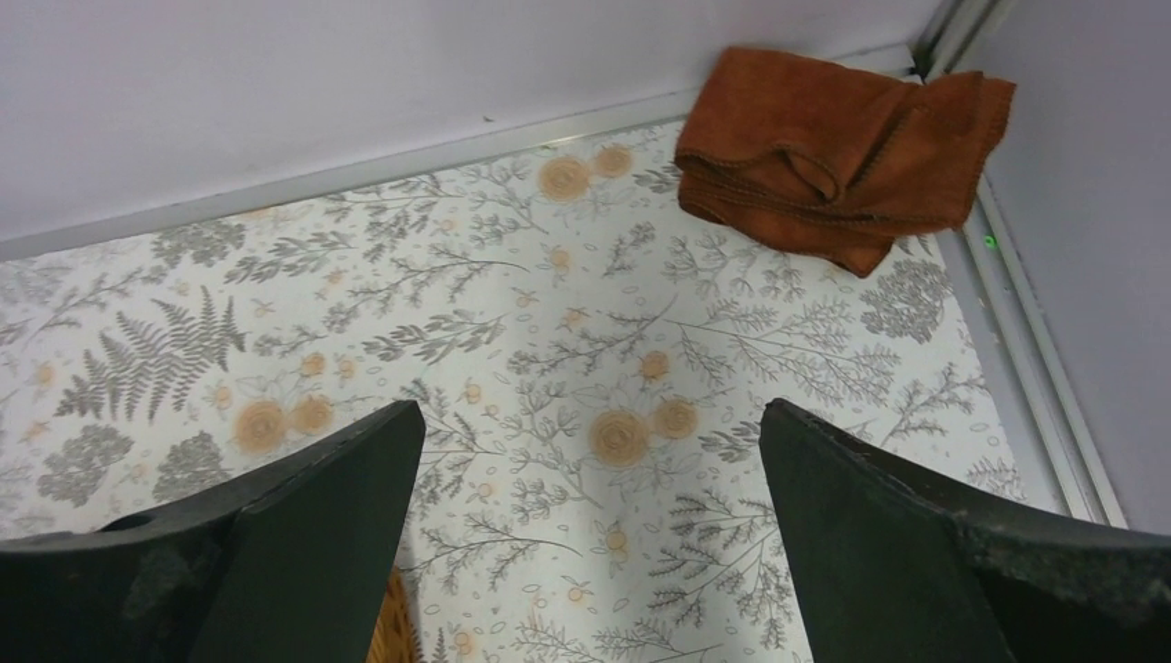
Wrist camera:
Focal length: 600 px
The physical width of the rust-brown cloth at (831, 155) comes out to 19 cm.
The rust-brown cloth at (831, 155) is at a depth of 39 cm.
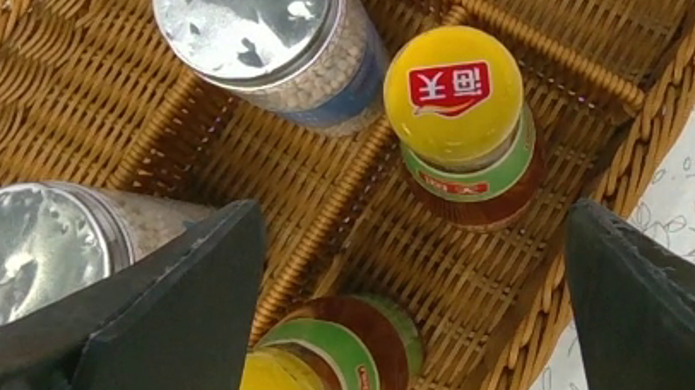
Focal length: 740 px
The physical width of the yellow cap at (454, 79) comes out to 3 cm.
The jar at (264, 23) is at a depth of 22 cm.
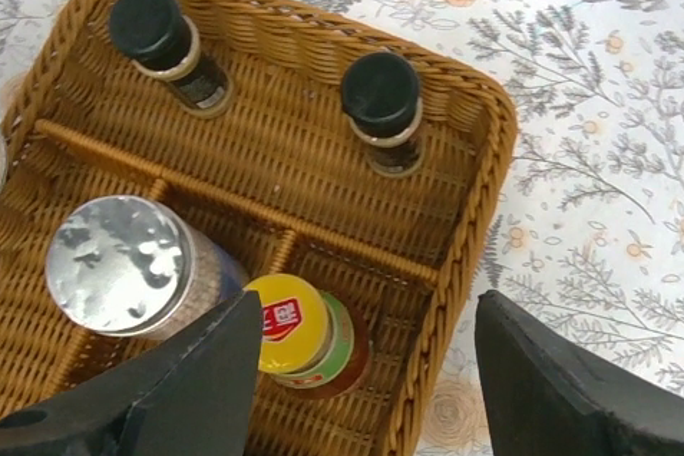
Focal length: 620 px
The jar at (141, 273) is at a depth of 25 cm.
